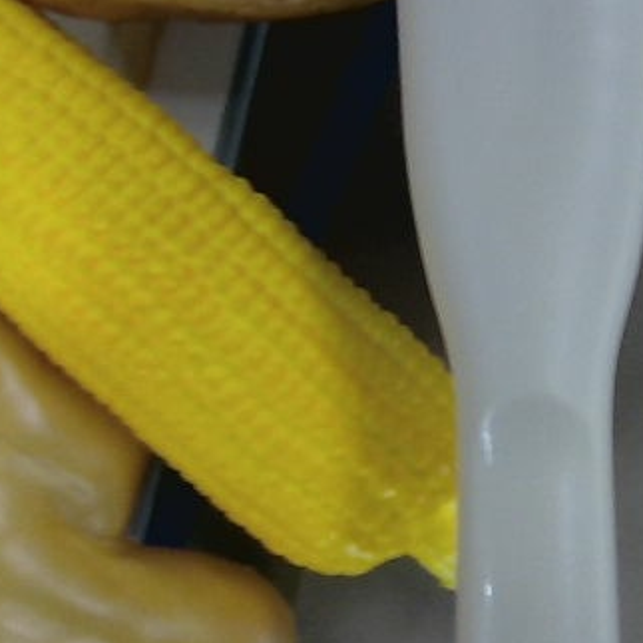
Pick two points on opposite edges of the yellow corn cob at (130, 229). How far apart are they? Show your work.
True size ≈ 4.7 cm
Opposite edges: (31, 340), (202, 150)
Apparent size = √((202 − 31)² + (340 − 150)²) = 256 px
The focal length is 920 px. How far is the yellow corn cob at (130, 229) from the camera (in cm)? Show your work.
Distance = focal length × true size ÷ apparent size = 920 × 4.7 ÷ 256 = 16.9 cm
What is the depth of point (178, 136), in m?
0.169
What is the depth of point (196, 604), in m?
0.187
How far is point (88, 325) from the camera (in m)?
0.164
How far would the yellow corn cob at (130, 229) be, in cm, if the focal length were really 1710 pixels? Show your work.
Distance = focal length × true size ÷ apparent size = 1710 × 4.7 ÷ 256 = 31.4 cm
